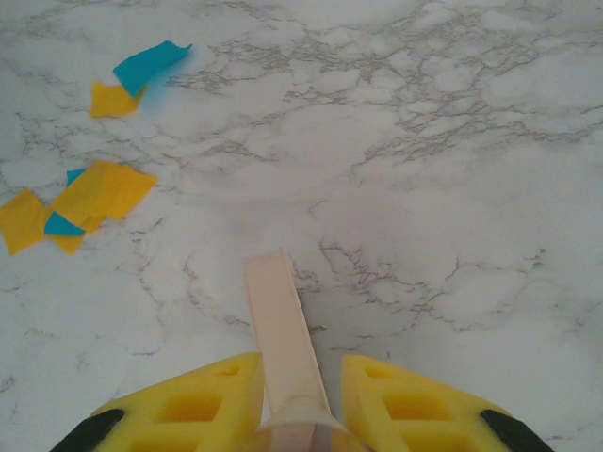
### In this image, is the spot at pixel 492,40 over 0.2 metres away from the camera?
Yes

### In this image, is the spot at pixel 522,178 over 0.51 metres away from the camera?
No

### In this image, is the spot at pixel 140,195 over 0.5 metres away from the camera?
No

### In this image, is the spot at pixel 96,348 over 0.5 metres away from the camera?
No

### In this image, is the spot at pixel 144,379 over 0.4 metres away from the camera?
No

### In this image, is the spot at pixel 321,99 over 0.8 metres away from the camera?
No

